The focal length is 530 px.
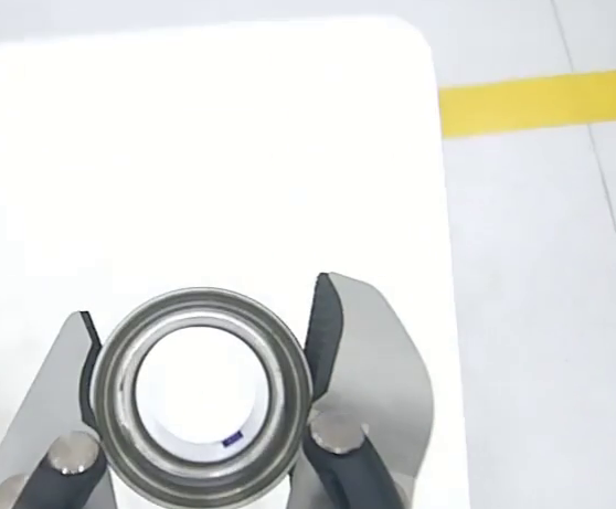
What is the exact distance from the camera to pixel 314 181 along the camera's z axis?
292 mm

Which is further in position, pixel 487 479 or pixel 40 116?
pixel 487 479

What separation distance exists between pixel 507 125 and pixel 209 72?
30.76 inches

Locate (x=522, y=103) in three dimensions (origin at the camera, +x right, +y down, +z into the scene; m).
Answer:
(0.361, -0.256, 0.988)

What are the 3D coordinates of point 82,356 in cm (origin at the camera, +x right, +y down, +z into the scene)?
(-4.3, 2.0, 9.7)

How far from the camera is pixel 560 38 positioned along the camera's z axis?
1043 millimetres

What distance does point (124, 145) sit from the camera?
0.294 metres

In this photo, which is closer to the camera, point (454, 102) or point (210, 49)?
point (210, 49)

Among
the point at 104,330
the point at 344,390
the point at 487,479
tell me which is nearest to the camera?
the point at 344,390

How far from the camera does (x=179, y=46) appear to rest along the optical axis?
0.310 metres

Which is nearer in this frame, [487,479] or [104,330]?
[104,330]

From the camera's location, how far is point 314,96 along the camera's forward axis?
0.997 ft

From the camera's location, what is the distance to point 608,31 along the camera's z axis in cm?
105.1

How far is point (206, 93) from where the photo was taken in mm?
303

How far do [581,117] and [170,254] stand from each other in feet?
3.004

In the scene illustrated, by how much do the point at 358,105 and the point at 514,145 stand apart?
2.405ft

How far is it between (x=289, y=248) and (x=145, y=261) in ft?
0.253

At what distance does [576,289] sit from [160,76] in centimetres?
78.8

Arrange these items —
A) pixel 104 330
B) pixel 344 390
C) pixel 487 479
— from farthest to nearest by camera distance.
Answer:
pixel 487 479, pixel 104 330, pixel 344 390

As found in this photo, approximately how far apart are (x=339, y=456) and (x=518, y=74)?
3.489 ft

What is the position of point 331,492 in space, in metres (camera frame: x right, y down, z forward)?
(0.003, 0.036, 0.080)

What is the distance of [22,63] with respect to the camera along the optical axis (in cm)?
30.4

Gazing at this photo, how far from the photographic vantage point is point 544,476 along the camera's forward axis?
0.809m
